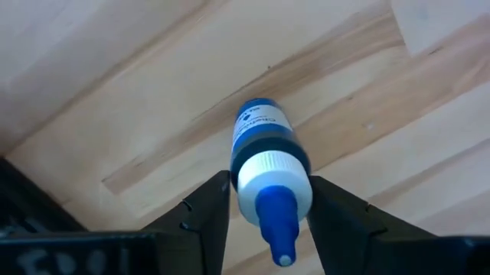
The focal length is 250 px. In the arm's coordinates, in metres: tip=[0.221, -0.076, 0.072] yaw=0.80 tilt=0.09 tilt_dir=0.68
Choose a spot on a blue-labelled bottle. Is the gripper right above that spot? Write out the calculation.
Blue-labelled bottle: at (271, 168)
Where the gripper would land: (270, 183)
Offset right in the image ≈ -0.004 m
Offset up in the image ≈ 0.018 m
Image right, in the arm's axes = (cos(yaw), sin(yaw)) = (cos(0.80), sin(0.80)) = (0.697, 0.717)
Image up, in the arm's axes = (-sin(yaw), cos(yaw)) = (-0.717, 0.697)
Move = offset right × image right + offset up × image up = -0.004 × (0.697, 0.717) + 0.018 × (-0.717, 0.697) = (-0.016, 0.010) m
New position = tip + move = (0.221, -0.076) + (-0.016, 0.010) = (0.205, -0.066) m
Length of the move = √((-0.016)² + 0.010²) = 0.019 m
Lined up (within 0.02 m)? 0.019 < 0.02, so yes
